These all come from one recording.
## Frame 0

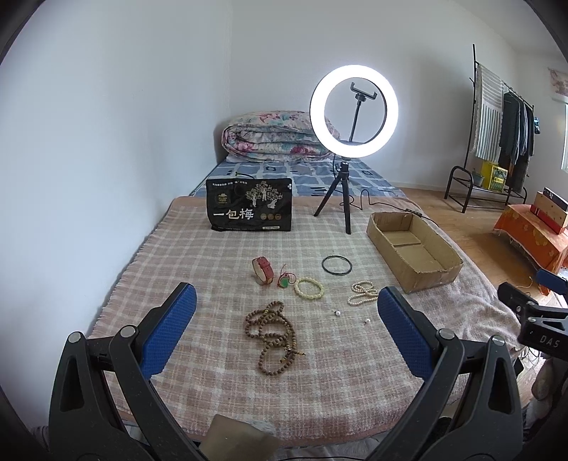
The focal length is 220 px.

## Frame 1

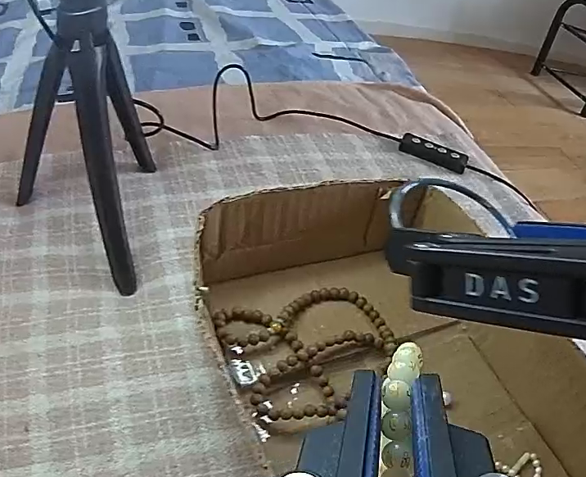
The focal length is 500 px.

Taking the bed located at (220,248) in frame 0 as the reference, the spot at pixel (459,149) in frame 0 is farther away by 1199mm.
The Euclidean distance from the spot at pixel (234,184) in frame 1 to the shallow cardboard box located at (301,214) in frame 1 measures 109mm.
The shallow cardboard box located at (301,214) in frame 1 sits 320mm from the camera.
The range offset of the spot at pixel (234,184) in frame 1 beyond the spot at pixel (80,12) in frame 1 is 155mm.
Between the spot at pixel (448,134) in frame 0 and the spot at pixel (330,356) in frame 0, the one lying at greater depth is the spot at pixel (448,134) in frame 0.
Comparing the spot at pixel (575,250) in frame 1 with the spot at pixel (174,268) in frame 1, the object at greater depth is the spot at pixel (174,268) in frame 1.
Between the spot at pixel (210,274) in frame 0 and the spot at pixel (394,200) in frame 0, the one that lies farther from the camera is the spot at pixel (394,200) in frame 0.
